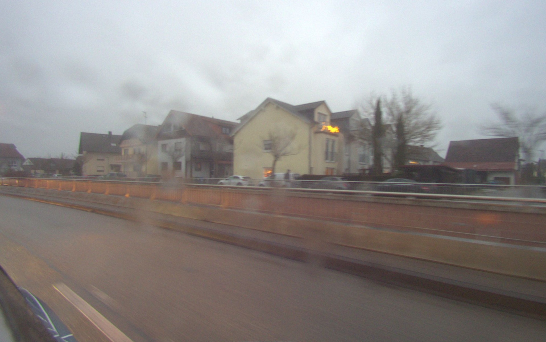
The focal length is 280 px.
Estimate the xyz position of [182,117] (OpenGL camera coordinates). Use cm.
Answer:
(-1246, 733, -4075)

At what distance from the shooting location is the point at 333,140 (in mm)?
29351

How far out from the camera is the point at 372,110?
2806cm

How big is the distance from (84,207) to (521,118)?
1818 cm

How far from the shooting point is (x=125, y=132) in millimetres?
50011

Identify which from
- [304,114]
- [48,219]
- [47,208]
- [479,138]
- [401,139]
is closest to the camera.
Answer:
[48,219]

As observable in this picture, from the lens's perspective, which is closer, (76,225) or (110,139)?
(76,225)

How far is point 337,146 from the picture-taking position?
29732 millimetres

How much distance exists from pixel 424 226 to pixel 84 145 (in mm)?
73756

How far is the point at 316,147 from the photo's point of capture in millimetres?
28102

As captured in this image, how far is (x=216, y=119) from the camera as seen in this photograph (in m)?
47.3

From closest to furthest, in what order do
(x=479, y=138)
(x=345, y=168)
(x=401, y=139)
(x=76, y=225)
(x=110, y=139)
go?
(x=76, y=225)
(x=401, y=139)
(x=345, y=168)
(x=479, y=138)
(x=110, y=139)

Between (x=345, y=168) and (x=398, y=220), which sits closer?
(x=398, y=220)

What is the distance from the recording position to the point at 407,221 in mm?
12516

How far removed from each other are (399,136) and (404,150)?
1.19 meters

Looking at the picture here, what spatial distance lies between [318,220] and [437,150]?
55.6 ft

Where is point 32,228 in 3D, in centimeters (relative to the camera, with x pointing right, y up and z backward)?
(-653, -158, -785)

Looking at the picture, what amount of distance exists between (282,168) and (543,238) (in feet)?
69.7

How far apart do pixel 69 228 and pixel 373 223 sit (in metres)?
12.0

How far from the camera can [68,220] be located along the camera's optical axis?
912cm

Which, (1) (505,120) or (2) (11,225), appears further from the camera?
(1) (505,120)

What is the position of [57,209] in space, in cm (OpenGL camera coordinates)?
(-893, -162, -1196)

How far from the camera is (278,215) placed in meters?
17.1
